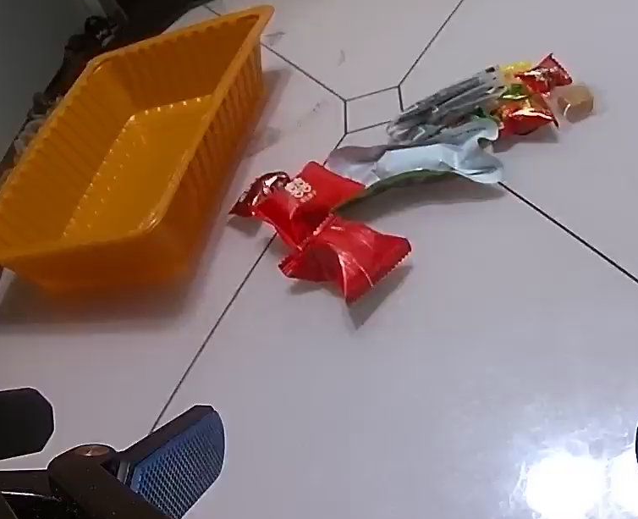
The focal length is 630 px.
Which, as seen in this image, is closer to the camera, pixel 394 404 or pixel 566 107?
pixel 394 404

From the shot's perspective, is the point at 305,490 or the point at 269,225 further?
the point at 269,225

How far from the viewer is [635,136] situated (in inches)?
14.45

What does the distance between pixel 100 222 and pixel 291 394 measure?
27.2 cm

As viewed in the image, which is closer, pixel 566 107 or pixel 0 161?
pixel 566 107

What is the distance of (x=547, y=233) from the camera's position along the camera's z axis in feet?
1.132

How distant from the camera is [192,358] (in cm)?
38.5

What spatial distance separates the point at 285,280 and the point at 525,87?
0.687 ft

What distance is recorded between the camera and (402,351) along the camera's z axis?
0.331 meters

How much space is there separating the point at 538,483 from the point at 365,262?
0.492ft

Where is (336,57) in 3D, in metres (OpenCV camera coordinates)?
(0.012, -0.184, 0.560)

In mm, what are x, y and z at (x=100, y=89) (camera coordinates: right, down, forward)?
(-225, -168, 596)

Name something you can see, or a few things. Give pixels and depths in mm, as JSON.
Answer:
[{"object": "empty orange plastic tray", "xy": [35, 217], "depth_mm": 511}]

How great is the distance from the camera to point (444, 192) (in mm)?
396

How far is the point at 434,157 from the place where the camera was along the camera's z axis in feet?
1.258

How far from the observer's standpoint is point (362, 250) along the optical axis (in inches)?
13.73

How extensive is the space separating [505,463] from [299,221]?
0.196m

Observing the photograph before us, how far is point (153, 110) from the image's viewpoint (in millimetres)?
614
